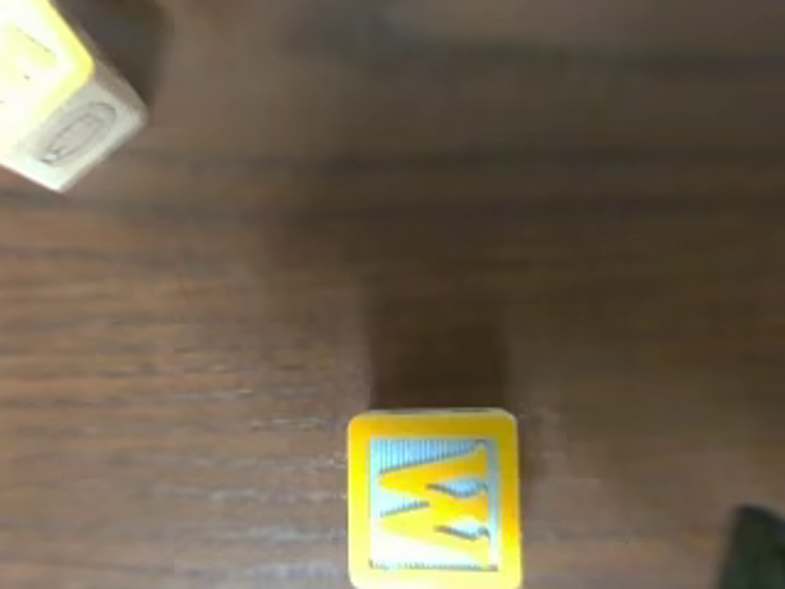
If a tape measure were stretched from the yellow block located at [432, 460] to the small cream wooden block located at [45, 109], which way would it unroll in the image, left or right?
left
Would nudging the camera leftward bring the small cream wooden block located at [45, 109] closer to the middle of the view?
yes
